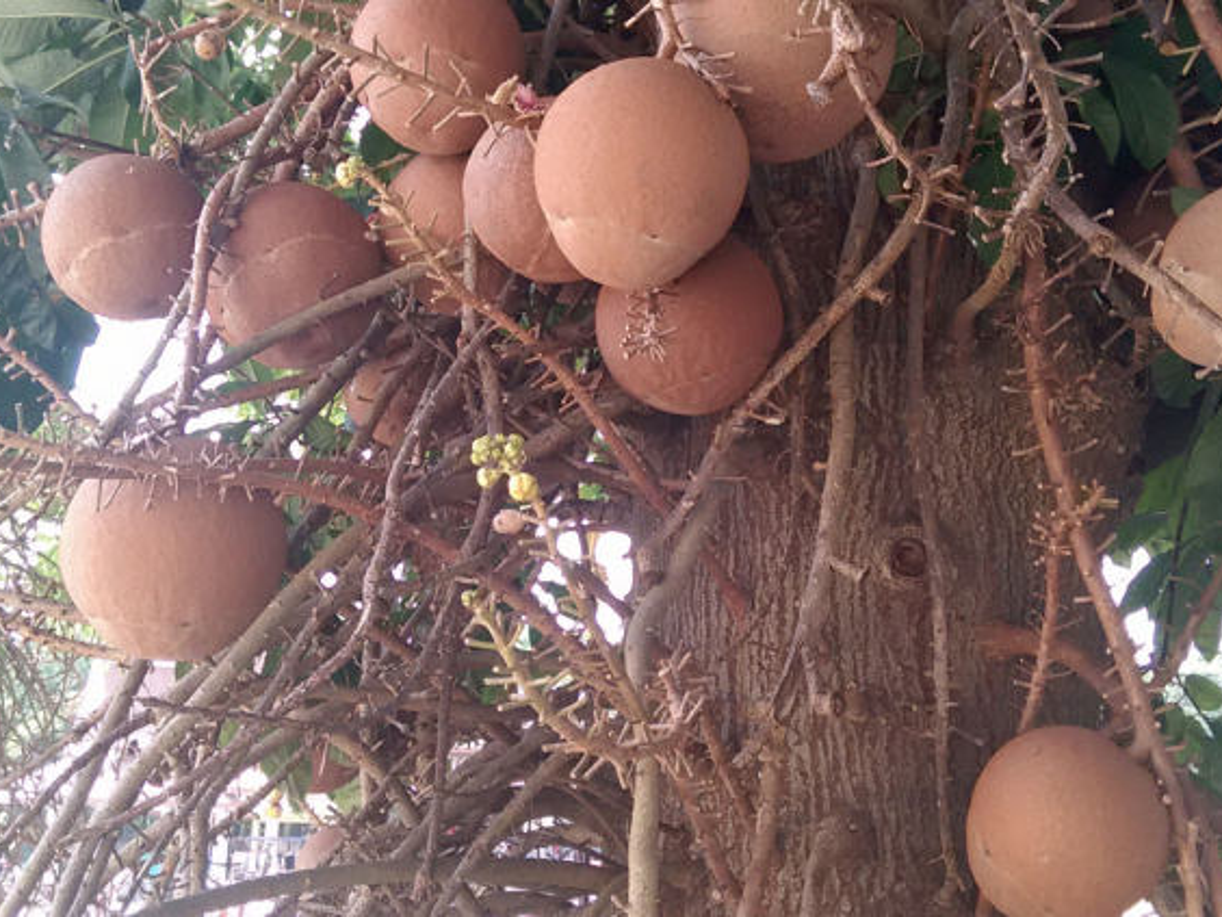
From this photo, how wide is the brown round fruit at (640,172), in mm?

Around 172 mm

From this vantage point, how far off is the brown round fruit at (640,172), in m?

Around 1.134 m

